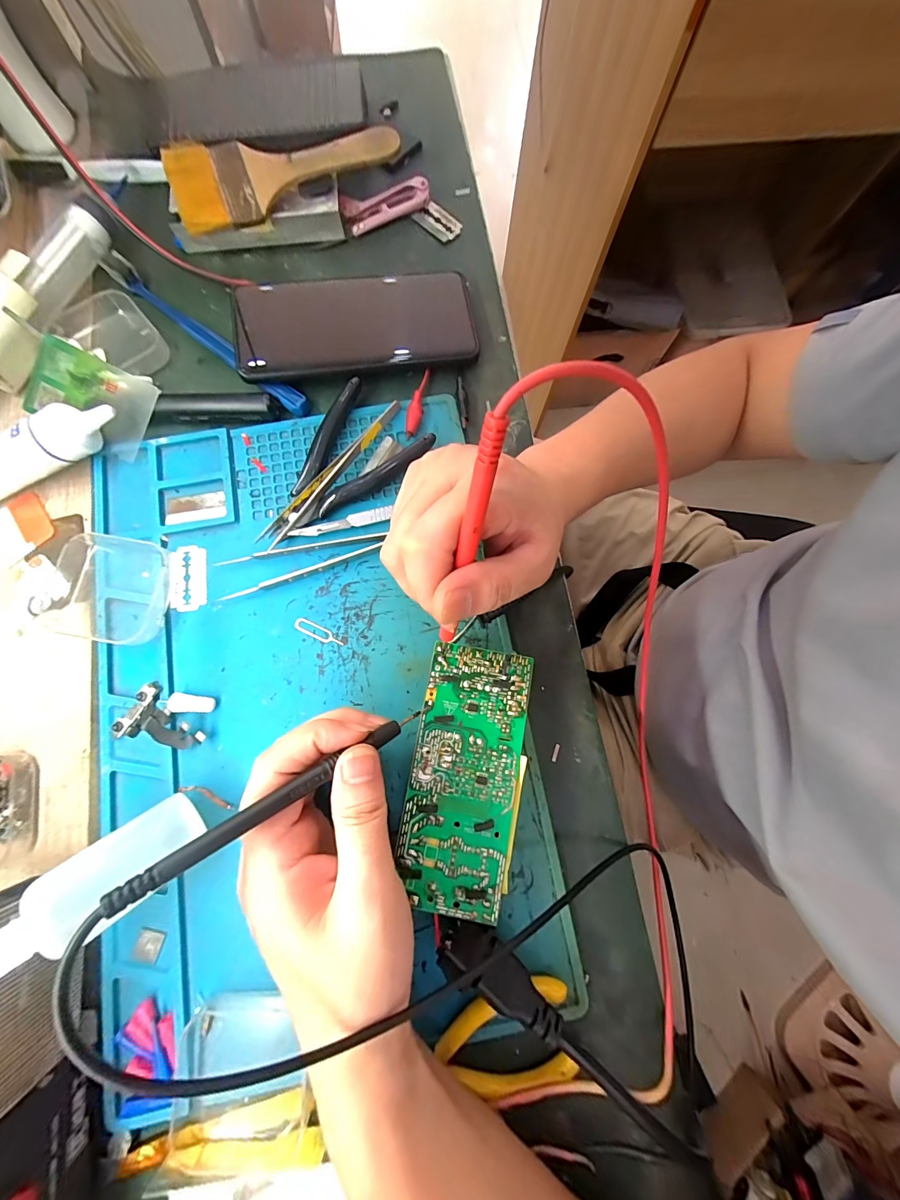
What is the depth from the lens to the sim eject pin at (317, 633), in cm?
23.9
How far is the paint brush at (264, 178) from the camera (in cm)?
27.5
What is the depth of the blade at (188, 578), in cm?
24.5
